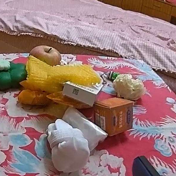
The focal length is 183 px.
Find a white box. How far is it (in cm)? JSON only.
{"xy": [82, 92], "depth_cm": 25.6}
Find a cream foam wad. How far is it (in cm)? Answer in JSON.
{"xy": [129, 86], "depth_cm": 33.8}
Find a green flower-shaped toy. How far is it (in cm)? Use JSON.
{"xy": [5, 75], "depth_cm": 35.0}
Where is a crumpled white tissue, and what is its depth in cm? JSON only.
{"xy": [69, 149], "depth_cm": 21.1}
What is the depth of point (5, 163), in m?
0.228
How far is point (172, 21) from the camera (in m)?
2.333
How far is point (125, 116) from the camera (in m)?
0.261
